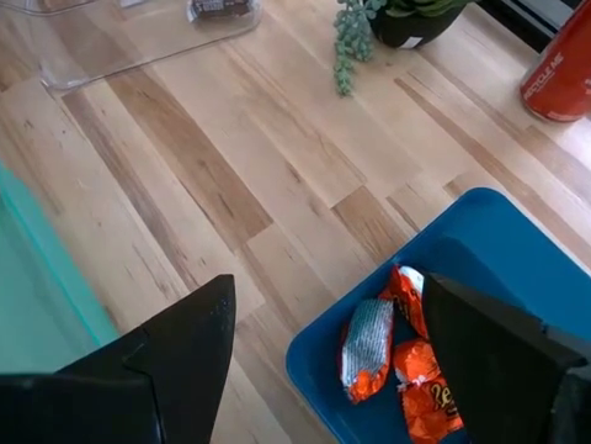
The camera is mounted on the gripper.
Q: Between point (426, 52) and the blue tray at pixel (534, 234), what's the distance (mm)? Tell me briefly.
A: Roughly 226mm.
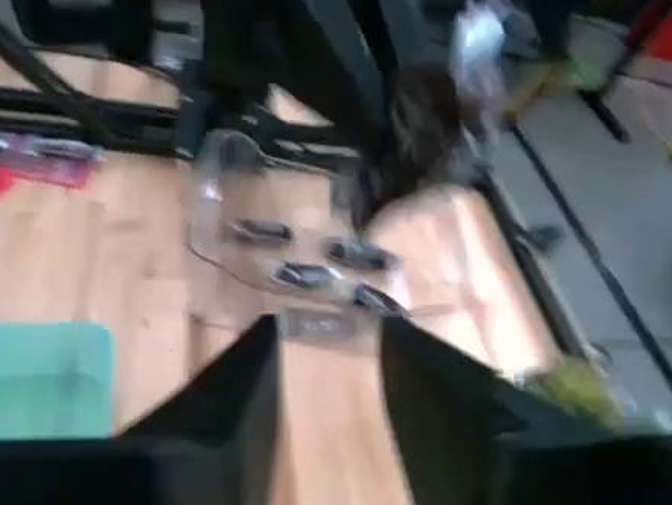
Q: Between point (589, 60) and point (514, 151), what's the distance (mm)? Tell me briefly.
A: Roughly 1344mm.
